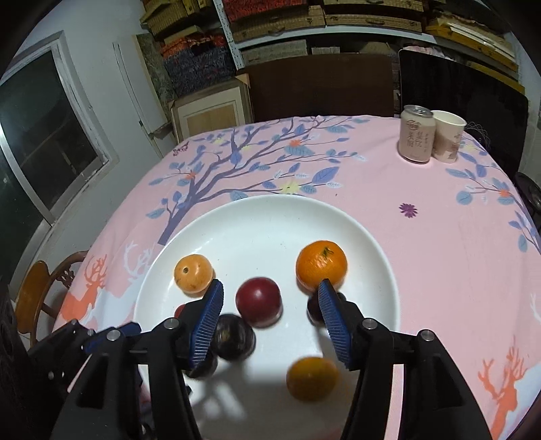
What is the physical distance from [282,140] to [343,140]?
12.6 centimetres

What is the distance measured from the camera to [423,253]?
0.186m

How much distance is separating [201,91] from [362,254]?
144.5 cm

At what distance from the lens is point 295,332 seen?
0.545ft

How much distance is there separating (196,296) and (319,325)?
133 mm

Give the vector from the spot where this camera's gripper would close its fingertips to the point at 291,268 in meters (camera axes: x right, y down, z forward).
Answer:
(0.019, 0.002, 0.081)

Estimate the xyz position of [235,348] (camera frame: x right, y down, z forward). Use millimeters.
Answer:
(-29, 94, 147)

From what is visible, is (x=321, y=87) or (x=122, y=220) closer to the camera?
(x=122, y=220)

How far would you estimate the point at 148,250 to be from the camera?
11.48 inches

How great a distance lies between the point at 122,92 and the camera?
870mm

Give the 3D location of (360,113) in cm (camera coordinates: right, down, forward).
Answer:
(50.0, -65.7, 96.1)

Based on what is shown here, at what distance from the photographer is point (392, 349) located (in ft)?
0.185

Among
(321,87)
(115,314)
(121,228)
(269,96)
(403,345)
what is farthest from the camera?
(269,96)

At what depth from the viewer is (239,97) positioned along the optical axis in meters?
1.059

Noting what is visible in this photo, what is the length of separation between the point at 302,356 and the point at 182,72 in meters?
1.726

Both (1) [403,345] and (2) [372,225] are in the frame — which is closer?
(1) [403,345]

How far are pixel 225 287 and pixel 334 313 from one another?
14.9cm

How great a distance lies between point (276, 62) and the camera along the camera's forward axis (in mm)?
895

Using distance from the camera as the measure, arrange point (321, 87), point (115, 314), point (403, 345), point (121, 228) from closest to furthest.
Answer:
point (403, 345)
point (115, 314)
point (121, 228)
point (321, 87)

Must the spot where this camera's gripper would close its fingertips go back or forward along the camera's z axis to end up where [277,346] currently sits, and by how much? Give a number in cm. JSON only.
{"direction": "forward", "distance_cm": 3.2}

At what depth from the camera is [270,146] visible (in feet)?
1.334

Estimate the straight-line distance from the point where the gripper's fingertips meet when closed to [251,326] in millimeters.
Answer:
60

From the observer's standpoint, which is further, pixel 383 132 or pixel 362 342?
pixel 383 132

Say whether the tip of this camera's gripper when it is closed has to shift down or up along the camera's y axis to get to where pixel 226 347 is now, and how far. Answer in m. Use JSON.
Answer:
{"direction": "down", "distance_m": 0.058}

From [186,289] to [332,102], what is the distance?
1.182 m

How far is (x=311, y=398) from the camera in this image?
10.6 cm

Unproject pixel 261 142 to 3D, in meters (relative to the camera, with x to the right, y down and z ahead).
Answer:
(-0.024, -0.195, 0.431)
